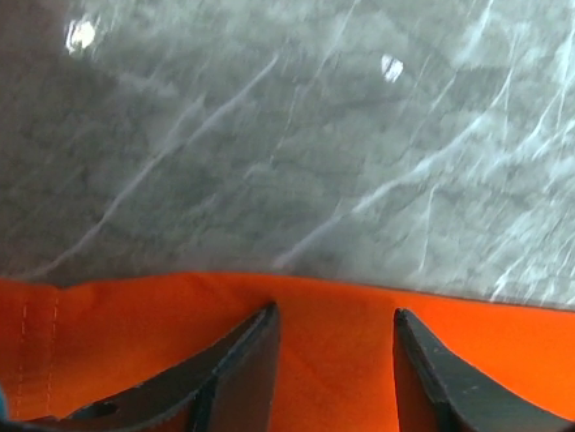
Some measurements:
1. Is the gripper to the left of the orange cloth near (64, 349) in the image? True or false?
false
